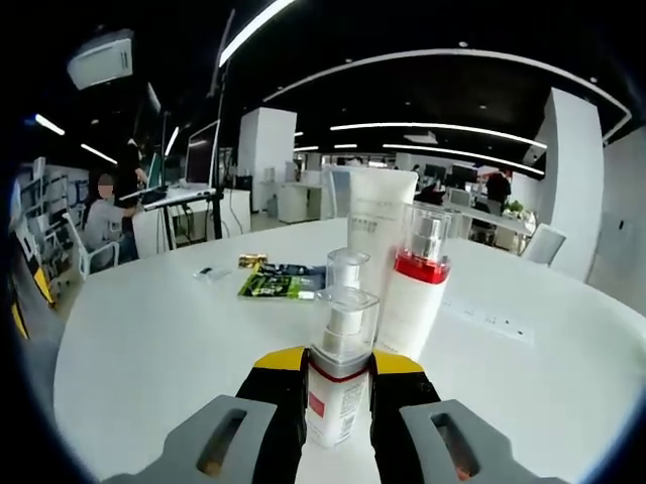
What is the depth value of the taller pump bottle seen at (x=414, y=287)?
[A] 3 cm [B] 6 cm [C] 28 cm [D] 14 cm
[D]
Between the white tube seen at (x=375, y=217) and the small pump bottle seen at (x=339, y=375), what's closest to the camera?
[A] the white tube [B] the small pump bottle
[B]
When you look at this picture and think about how far things are from the camera, which would you say is nearer, the small yellow packet seen at (x=252, y=260) or the surface at (x=197, y=230)?
[A] the small yellow packet seen at (x=252, y=260) [B] the surface at (x=197, y=230)
[A]
Check which of the surface at (x=499, y=218) and the green packet seen at (x=273, y=284) is farther from the camera.
[A] the surface at (x=499, y=218) [B] the green packet seen at (x=273, y=284)
[A]
camera to the surface at (x=472, y=160) distance pls
[A] 335 cm [B] 469 cm
[B]
Pick the farther one: the surface at (x=416, y=147) or the surface at (x=238, y=265).
[A] the surface at (x=238, y=265) [B] the surface at (x=416, y=147)
[B]
Given 4.4 cm, is the surface at (x=369, y=304) nearer the camera than that?
[A] No [B] Yes
[A]
